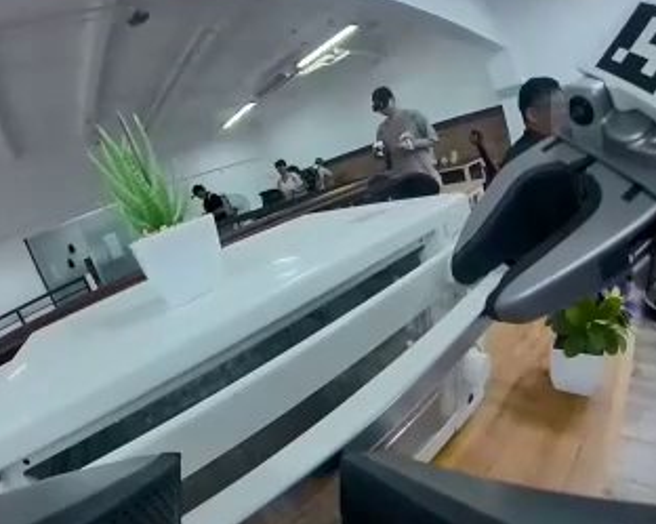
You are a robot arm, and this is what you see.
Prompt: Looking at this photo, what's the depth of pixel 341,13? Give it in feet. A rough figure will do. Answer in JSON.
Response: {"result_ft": 13}

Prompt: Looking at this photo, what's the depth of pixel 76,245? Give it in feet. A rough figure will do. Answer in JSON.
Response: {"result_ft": 15}

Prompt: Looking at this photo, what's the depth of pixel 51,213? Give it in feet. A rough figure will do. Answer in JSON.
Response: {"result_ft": 13}

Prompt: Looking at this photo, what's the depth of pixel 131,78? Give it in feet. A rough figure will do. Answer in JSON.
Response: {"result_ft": 12}

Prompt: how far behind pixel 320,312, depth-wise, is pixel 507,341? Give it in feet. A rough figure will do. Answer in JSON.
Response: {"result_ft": 1}

